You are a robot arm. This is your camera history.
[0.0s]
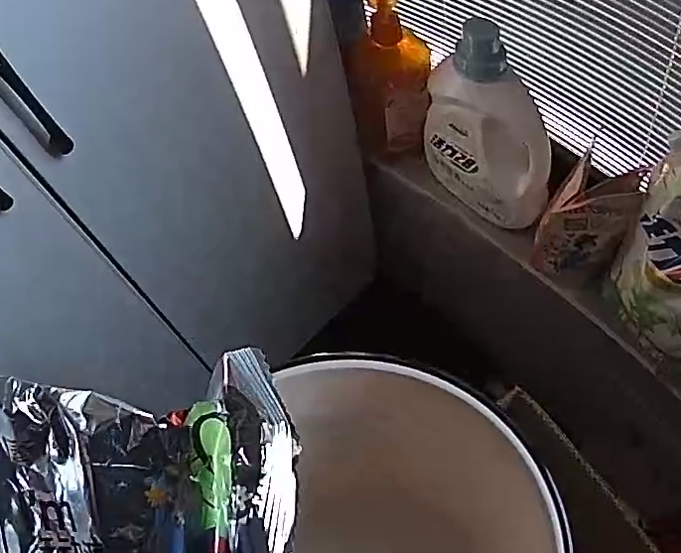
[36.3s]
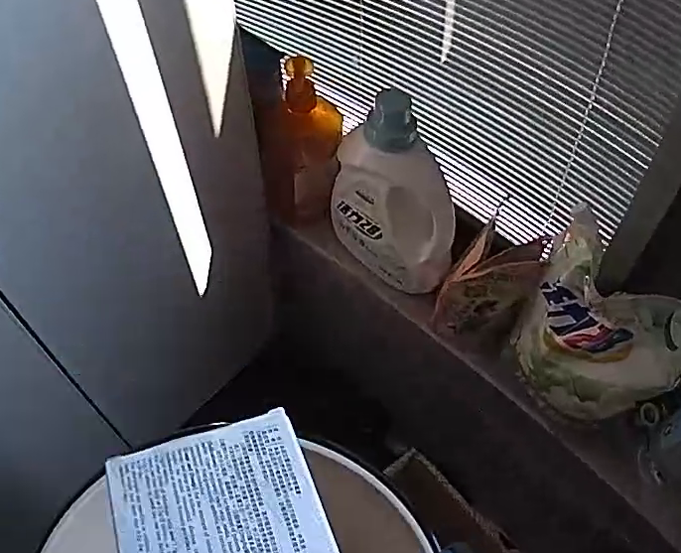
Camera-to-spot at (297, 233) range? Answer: approximately 80.1 cm
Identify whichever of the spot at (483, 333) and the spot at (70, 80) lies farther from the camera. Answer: the spot at (483, 333)
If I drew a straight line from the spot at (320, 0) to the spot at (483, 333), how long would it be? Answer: approximately 42.5 cm
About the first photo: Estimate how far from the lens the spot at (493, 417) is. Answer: approximately 30.1 cm
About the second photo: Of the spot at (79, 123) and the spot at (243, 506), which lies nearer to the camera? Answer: the spot at (243, 506)
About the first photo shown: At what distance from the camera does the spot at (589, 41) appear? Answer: approximately 55.4 cm
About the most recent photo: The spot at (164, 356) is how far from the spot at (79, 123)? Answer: approximately 39.8 cm
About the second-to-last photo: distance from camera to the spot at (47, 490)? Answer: approximately 11.4 cm
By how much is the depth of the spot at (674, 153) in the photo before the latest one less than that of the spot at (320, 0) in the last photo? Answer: 19.2 cm
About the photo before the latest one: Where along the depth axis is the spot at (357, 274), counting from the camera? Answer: approximately 97.4 cm
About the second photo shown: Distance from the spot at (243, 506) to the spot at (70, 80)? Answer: approximately 35.2 cm
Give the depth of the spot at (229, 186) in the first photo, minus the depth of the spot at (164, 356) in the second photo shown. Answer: -15.7 cm
